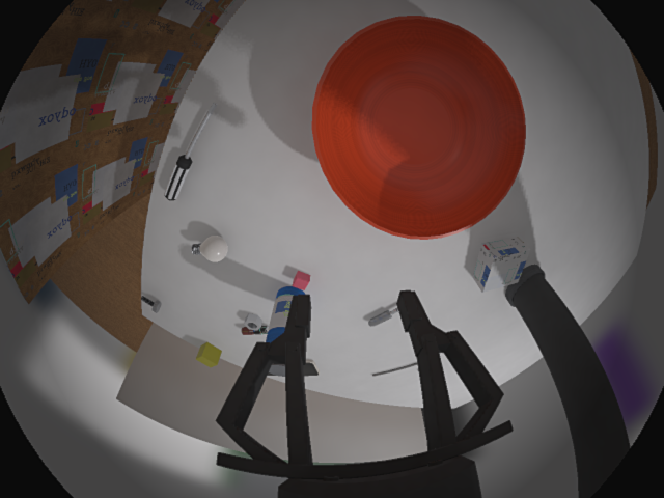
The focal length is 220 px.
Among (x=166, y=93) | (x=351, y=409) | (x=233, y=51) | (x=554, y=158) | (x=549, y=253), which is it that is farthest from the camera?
(x=351, y=409)

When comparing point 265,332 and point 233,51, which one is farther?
point 265,332

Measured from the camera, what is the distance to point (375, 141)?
18.7cm

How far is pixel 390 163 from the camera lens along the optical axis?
0.649 ft

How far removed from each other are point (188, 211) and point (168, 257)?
98 mm

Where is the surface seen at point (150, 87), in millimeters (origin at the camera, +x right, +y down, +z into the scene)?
(-416, -371, 294)

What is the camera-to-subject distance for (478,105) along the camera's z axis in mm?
144

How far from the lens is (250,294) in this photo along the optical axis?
11.97 inches

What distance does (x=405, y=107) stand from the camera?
16.7cm

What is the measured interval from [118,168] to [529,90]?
2.645ft

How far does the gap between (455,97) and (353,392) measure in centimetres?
66.4

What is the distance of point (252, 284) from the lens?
0.963 feet

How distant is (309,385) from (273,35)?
2.145 ft

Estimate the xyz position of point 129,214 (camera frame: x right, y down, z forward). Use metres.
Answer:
(-1.580, -0.271, 1.217)

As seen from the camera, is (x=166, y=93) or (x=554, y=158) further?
(x=166, y=93)

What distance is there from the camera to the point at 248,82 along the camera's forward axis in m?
0.156

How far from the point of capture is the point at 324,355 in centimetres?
40.0
